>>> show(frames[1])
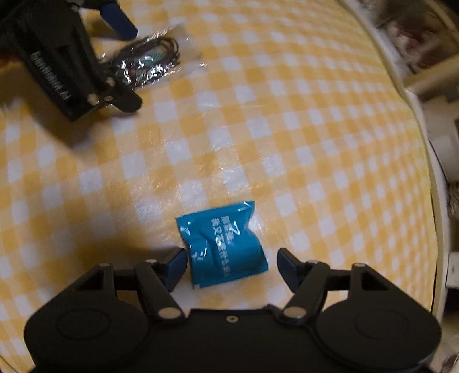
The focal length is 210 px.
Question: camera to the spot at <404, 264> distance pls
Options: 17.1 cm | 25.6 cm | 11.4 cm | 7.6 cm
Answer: 25.6 cm

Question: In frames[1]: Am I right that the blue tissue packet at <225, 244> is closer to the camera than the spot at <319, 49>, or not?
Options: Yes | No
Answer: Yes

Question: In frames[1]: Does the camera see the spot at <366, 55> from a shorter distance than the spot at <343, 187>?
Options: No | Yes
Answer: No

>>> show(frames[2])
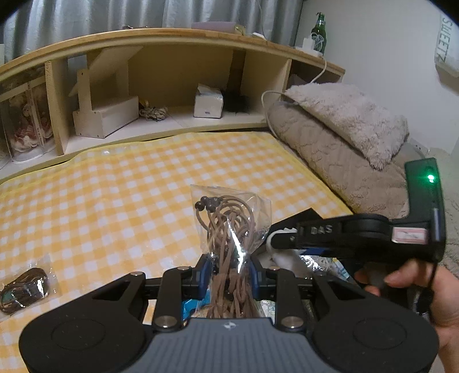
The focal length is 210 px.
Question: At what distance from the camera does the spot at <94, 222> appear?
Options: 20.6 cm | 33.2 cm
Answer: 33.2 cm

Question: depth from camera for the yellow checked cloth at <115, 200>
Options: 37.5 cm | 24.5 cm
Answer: 37.5 cm

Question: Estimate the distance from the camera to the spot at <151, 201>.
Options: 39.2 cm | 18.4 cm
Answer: 39.2 cm

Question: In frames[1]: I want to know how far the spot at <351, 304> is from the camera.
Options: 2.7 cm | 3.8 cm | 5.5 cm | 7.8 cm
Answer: 5.5 cm

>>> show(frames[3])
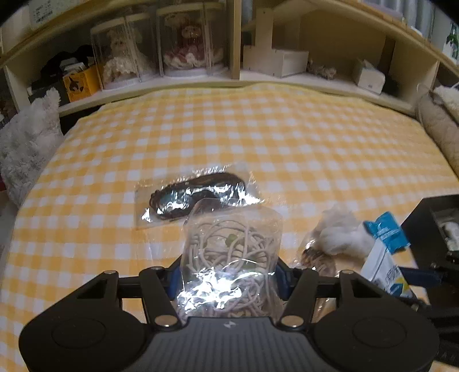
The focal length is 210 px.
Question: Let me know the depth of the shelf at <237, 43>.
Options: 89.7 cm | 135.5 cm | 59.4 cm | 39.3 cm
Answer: 39.3 cm

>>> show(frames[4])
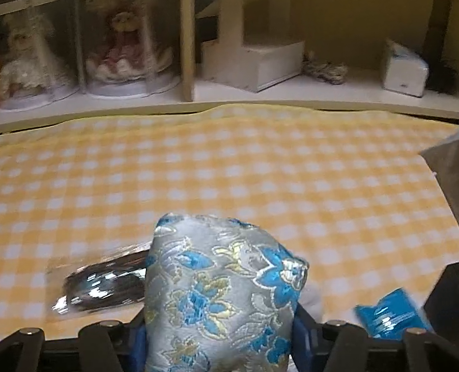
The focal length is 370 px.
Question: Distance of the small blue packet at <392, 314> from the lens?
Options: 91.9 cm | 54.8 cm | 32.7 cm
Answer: 32.7 cm

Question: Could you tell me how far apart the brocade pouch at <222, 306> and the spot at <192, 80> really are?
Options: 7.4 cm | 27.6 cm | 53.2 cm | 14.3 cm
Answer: 53.2 cm

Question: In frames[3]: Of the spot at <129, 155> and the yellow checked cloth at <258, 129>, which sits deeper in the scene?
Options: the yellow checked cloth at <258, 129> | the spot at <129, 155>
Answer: the yellow checked cloth at <258, 129>

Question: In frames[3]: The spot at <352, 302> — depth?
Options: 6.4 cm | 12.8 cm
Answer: 6.4 cm

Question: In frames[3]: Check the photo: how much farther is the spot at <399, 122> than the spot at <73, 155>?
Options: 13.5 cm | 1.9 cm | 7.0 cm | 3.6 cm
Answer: 13.5 cm

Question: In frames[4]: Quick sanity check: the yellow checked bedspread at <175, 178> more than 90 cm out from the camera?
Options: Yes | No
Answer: No

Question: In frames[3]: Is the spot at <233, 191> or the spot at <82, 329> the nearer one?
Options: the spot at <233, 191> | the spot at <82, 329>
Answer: the spot at <82, 329>

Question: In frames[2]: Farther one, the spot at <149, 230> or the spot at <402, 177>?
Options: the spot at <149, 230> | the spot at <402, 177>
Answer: the spot at <402, 177>

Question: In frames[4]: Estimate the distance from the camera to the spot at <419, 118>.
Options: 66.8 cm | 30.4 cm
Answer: 66.8 cm

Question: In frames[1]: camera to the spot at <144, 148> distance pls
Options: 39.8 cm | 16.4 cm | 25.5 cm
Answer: 16.4 cm

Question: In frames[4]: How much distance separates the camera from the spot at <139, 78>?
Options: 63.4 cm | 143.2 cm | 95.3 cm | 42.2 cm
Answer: 63.4 cm

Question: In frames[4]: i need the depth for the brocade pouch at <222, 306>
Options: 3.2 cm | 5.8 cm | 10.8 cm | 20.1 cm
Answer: 10.8 cm

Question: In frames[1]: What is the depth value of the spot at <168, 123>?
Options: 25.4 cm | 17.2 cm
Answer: 17.2 cm

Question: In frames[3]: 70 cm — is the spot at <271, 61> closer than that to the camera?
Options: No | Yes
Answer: Yes

